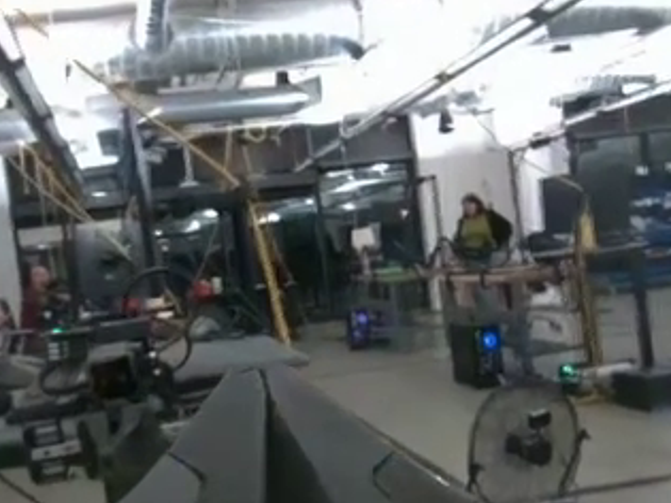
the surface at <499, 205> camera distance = 5.96m
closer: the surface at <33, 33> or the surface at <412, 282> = The surface at <33, 33>
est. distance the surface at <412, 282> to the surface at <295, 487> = 5.92m
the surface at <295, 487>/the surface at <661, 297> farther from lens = The surface at <661, 297>
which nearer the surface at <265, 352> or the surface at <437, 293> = The surface at <265, 352>
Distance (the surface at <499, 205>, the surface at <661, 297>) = 1.50m
